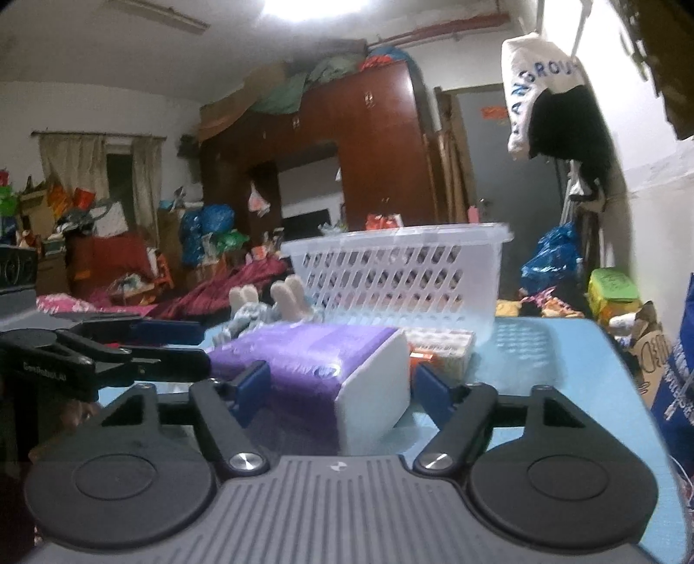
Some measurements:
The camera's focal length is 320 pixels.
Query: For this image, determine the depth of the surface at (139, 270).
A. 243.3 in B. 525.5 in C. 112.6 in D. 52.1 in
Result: C.
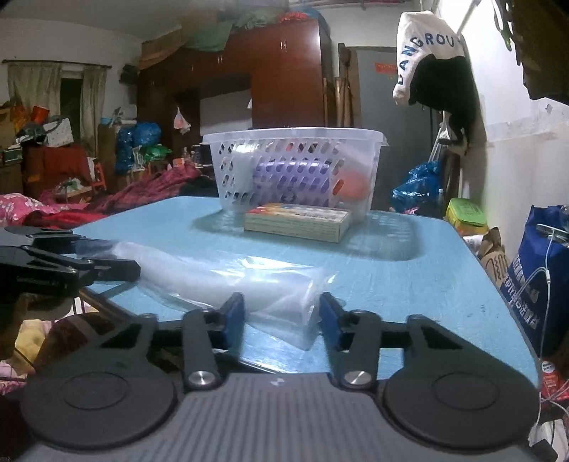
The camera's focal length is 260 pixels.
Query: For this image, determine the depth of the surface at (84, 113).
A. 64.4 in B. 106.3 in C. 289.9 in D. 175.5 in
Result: B.
